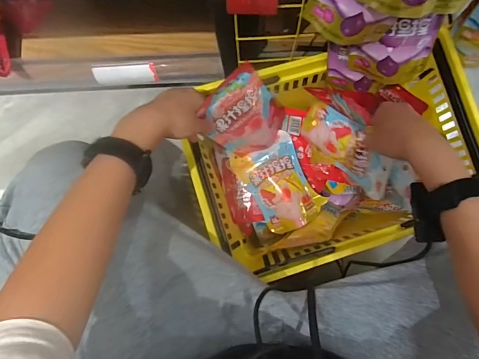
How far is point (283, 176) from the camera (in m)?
0.60
